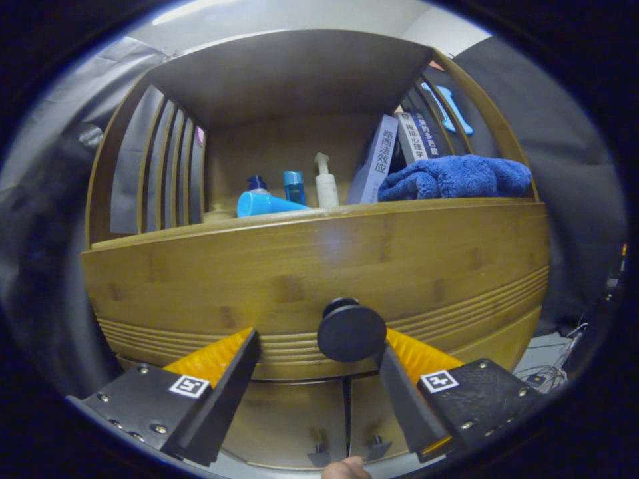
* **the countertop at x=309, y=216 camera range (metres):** 0.144
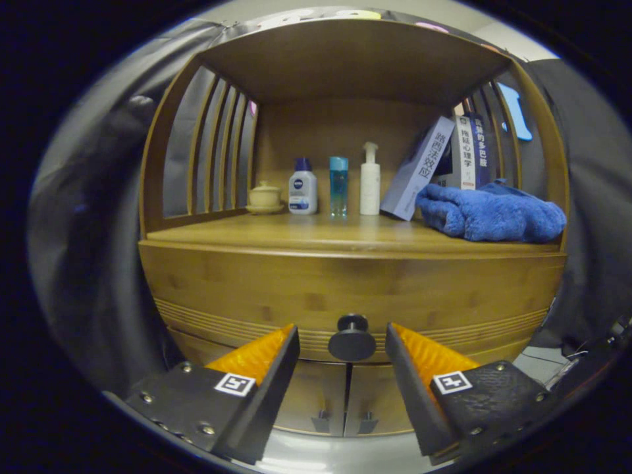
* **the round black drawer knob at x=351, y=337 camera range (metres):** 0.129
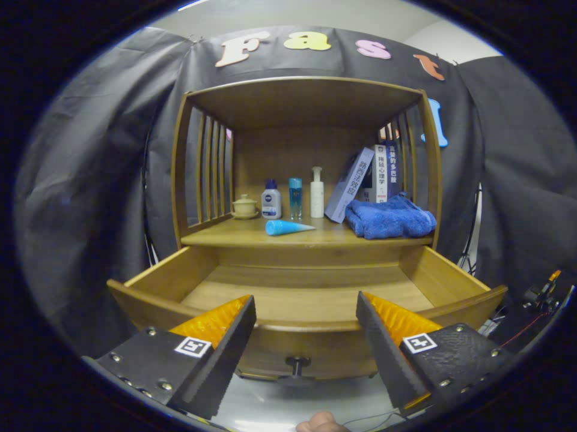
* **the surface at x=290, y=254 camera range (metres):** 0.462
